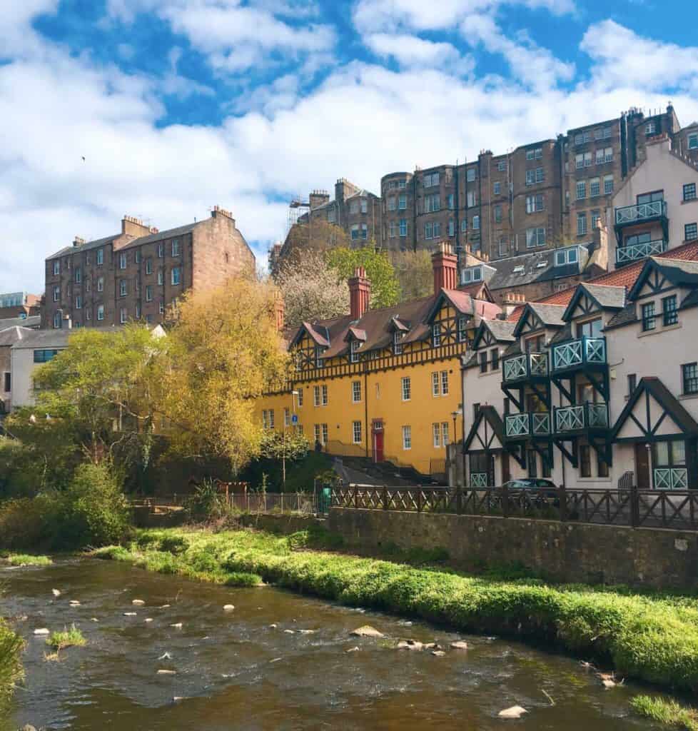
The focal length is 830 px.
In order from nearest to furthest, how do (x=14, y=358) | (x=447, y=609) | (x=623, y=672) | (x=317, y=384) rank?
(x=623, y=672) → (x=447, y=609) → (x=317, y=384) → (x=14, y=358)

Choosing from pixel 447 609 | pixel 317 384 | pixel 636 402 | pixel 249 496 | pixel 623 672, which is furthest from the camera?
pixel 317 384

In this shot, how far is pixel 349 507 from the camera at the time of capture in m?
34.6

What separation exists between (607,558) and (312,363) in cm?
3319

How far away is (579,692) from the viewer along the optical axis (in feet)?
52.7

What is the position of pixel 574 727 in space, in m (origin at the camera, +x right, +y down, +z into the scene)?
(3.90, 6.26, 14.32)

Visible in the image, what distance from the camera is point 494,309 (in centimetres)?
4581

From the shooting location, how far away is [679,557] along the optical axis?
19.8 m

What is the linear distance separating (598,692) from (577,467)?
647 inches

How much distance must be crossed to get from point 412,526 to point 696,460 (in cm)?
1007

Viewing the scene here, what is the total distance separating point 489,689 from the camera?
648 inches

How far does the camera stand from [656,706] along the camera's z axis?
14.7 metres

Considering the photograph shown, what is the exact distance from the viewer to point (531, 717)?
14.9 metres

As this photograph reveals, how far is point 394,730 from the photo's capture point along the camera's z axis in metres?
14.5

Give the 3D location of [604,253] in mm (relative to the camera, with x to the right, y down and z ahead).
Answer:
(18697, -8162, 60594)

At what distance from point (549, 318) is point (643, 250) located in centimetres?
1286

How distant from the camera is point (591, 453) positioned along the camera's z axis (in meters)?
31.3

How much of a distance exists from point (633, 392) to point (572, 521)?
272 inches

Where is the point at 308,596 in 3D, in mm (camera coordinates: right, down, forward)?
(-1332, 7626, 27391)

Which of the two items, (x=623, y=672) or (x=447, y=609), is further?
(x=447, y=609)

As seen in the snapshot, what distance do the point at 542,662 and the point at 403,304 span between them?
1355 inches

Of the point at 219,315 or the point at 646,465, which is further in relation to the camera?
the point at 219,315
